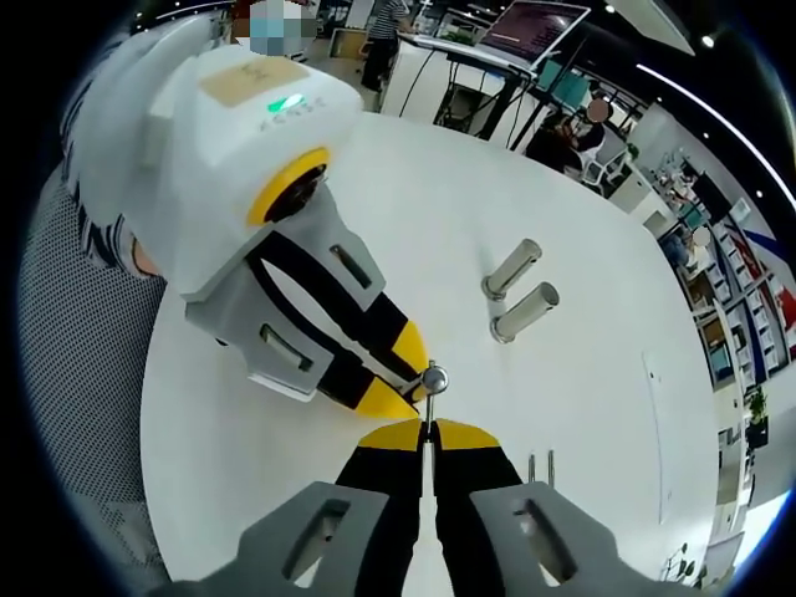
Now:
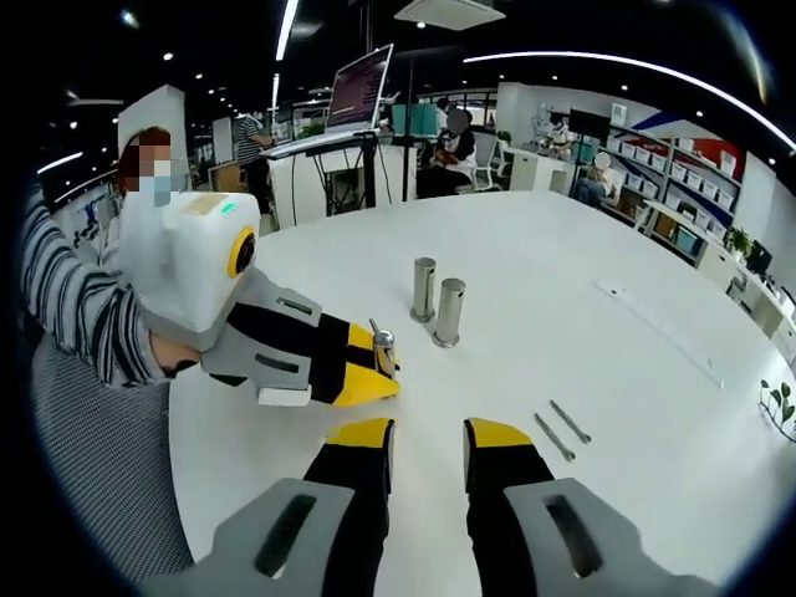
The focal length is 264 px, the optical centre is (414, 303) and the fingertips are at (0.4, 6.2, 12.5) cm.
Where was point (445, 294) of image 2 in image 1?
[534, 296]
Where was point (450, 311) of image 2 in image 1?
[528, 314]
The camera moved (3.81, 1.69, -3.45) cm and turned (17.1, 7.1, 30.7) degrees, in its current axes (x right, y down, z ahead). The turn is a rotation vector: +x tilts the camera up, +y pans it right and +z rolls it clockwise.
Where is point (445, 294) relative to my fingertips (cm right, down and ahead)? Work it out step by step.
Match in image 1: (534, 296)
Lens distortion: too large to triangulate
Estimated depth ≈ 21.4 cm
Right of the camera = (x − centre x) × depth ÷ focal length = (445 − 414) × 21.4 ÷ 264 = 2.5 cm
Down from the camera = (y − centre y) × depth ÷ focal length = (294 − 303) × 21.4 ÷ 264 = -0.7 cm
From the fingertips = (right, down, depth) − fingertips = (2.5, -0.7, 21.4) − (0.4, 6.2, 12.5) = (2.1, -6.9, 8.9) cm
Would closing now pinch that exact spot? no
